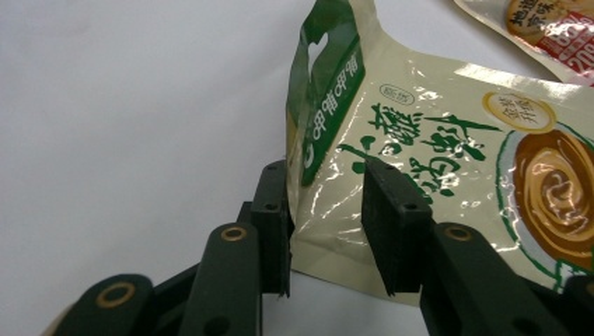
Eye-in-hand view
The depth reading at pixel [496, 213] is 127 millimetres.
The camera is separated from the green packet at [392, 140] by 138 millimetres.
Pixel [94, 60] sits 148 millimetres from the camera.
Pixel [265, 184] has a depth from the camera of 85 millimetres.
